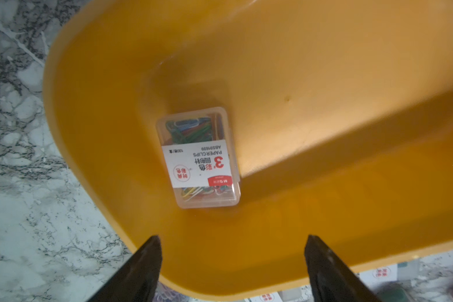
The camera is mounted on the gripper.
how far left or right do the fingers have to go to be in line with the yellow tray at pixel (346, 55)
A: 7 centimeters to the right B: 7 centimeters to the left
A
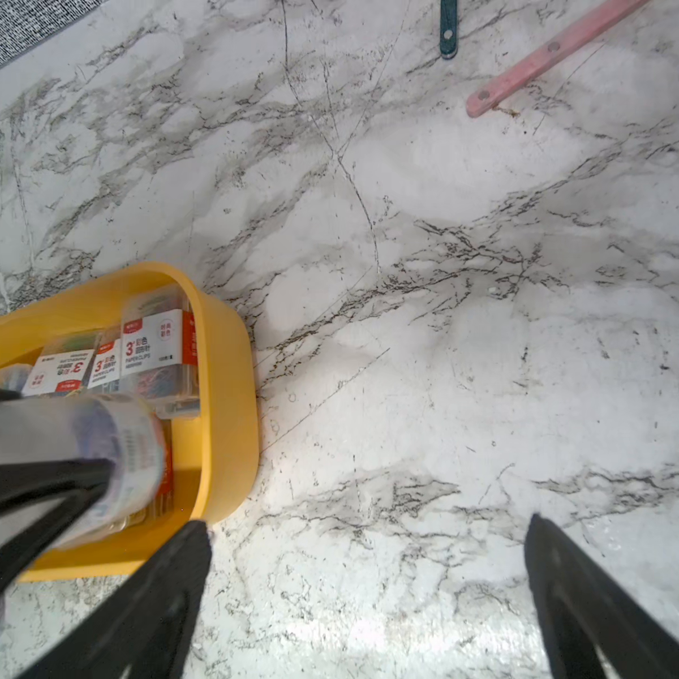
how far left or right do the fingers have to go to be in line with the white label at pixel (154, 333)
A: 14 centimeters to the right B: 14 centimeters to the left
B
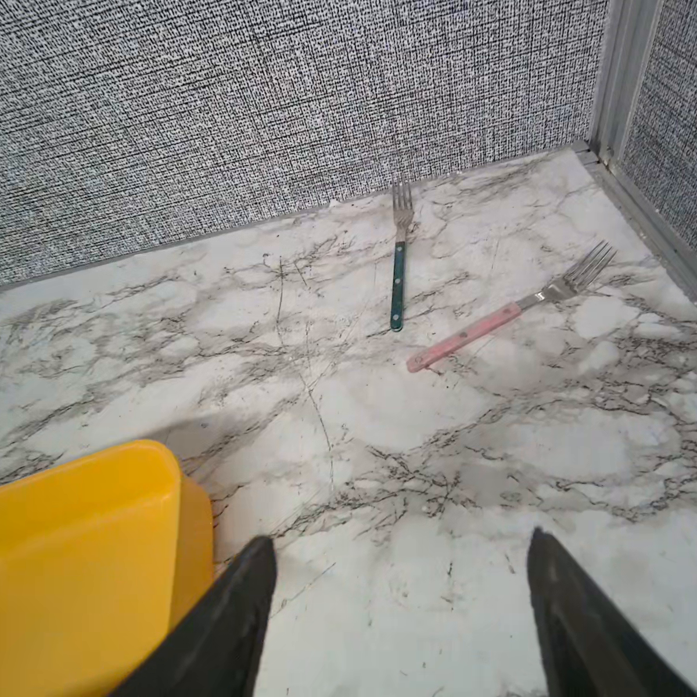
how far left or right do the fingers have to go to be in line with the pink-handled fork at pixel (569, 284)
A: 16 centimeters to the left B: 16 centimeters to the right
B
